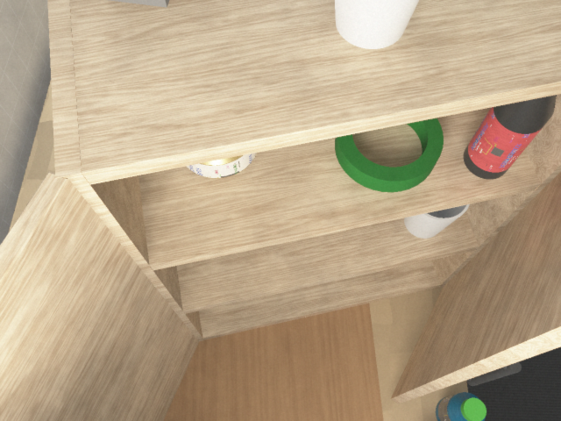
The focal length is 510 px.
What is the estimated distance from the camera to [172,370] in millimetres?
719

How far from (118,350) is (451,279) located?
0.529 meters

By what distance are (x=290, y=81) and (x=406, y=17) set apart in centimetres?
8.7

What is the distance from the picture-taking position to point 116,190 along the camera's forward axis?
0.405m

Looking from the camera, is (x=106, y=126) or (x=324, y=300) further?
(x=324, y=300)

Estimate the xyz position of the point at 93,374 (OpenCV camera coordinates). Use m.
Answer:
(-0.168, 0.148, 0.459)

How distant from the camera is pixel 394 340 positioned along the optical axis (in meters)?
0.824

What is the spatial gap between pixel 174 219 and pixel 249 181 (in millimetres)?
84

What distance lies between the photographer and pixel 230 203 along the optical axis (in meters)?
0.509

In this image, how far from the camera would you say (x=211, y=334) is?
0.811 m

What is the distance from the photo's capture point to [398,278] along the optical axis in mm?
849

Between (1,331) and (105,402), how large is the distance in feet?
0.782

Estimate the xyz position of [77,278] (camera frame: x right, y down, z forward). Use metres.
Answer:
(-0.148, 0.049, 0.372)

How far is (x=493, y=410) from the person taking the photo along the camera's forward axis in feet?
5.371

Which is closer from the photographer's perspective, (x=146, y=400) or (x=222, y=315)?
(x=146, y=400)

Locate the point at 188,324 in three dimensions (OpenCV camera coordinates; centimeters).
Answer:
(-12.9, 16.0, 71.2)

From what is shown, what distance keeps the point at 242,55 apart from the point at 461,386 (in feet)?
2.158

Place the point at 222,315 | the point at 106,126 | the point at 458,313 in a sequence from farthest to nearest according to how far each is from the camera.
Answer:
the point at 222,315
the point at 458,313
the point at 106,126

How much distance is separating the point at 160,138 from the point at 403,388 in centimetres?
54.8

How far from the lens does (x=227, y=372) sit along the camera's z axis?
2.633 ft

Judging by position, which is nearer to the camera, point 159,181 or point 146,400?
point 159,181

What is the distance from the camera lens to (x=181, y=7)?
0.376 m

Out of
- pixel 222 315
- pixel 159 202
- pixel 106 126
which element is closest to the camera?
pixel 106 126
